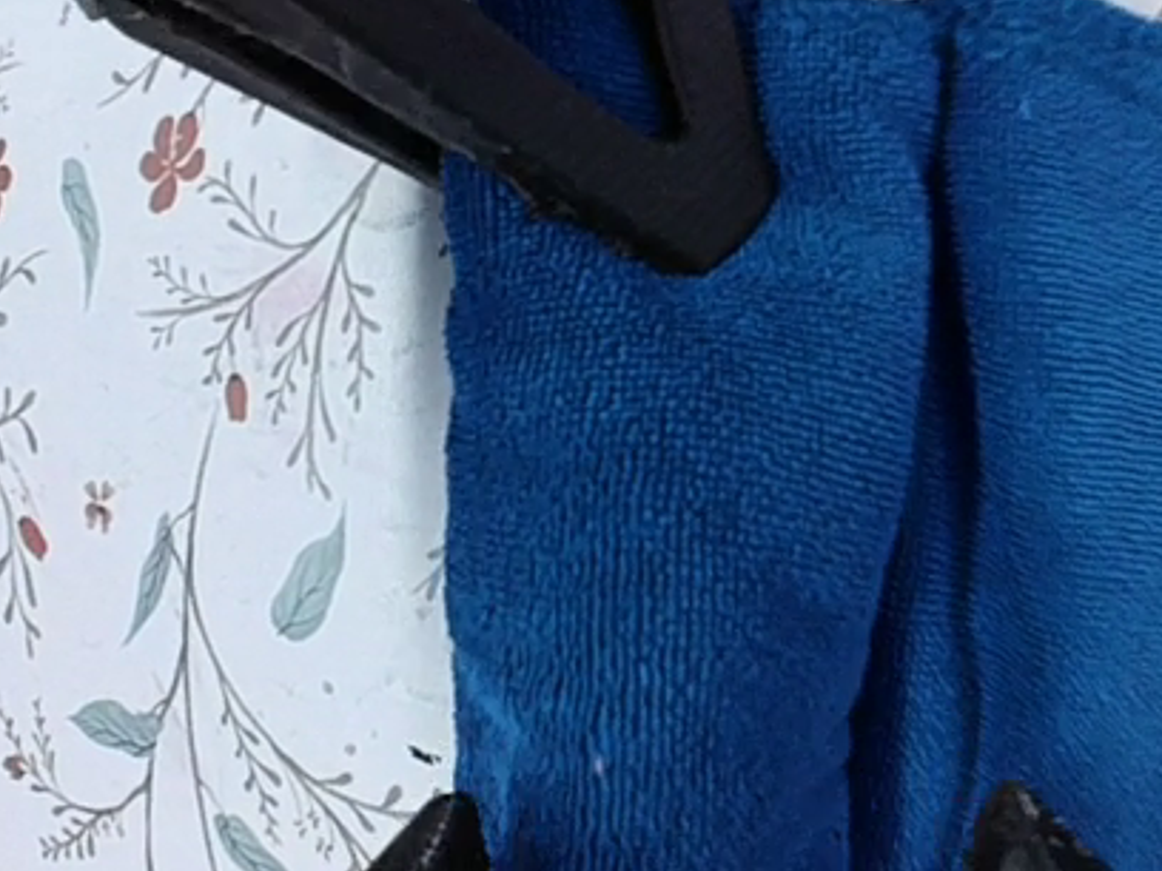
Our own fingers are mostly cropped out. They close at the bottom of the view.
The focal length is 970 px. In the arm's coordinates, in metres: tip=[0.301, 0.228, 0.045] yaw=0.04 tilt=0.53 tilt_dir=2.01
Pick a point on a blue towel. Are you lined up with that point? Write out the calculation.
Blue towel: pixel (1132, 445)
Going straight down, the gripper lands at: (728, 837)
Error right in the image: about 0.046 m
Error up in the image: about 0.038 m
Image right, in the arm's axes = (cos(yaw), sin(yaw)) = (cos(0.04), sin(0.04)) = (0.999, 0.040)
Image up, in the arm's axes = (-sin(yaw), cos(yaw)) = (-0.040, 0.999)
Move = error right * image right + error up * image up = 0.046 * (0.999, 0.040) + 0.038 * (-0.040, 0.999) = (0.044, 0.040) m
Goal = tip + move = (0.301, 0.228) + (0.044, 0.040) = (0.345, 0.268) m
Distance to move = sqrt(0.044^2 + 0.040^2) = 0.059 m
Lined up (within 0.02 m)? 0.059 >= 0.02, so no
